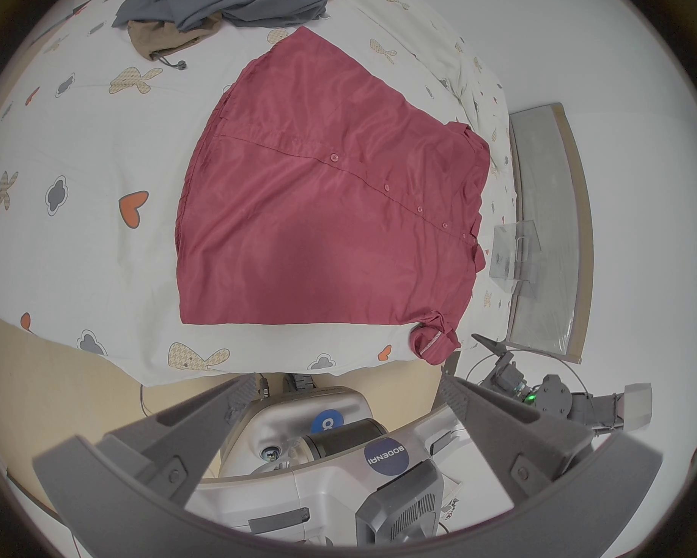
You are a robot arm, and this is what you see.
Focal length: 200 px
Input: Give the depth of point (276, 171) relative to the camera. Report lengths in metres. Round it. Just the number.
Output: 0.22
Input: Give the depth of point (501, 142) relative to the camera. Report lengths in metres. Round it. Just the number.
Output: 0.56
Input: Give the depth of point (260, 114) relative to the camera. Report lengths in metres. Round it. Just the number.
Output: 0.20
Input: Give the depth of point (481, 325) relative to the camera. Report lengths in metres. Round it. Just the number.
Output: 0.62
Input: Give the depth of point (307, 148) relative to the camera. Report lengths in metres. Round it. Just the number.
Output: 0.23
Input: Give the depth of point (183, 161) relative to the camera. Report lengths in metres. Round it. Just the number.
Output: 0.16
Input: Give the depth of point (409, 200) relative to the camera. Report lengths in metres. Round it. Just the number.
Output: 0.35
